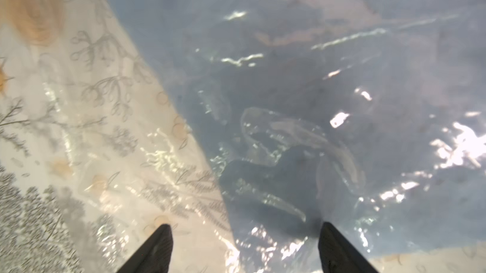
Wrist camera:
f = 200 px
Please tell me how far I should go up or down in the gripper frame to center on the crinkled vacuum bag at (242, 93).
Up 51 millimetres.
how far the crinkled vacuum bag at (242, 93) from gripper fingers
Approximately 65 millimetres.
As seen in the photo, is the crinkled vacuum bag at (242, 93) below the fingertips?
No.
